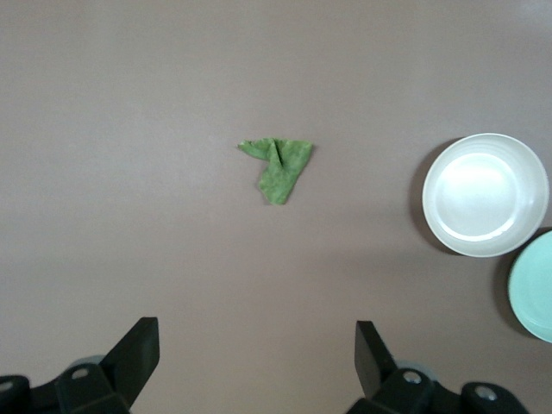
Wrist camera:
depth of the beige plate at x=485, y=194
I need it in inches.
21.5 in.
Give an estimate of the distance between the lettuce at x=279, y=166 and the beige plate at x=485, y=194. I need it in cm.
34.1 cm.
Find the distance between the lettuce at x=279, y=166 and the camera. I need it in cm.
54.1 cm.
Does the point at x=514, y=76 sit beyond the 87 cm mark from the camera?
Nope.
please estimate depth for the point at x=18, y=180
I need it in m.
0.562 m.
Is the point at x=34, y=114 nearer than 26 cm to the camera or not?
Nope.
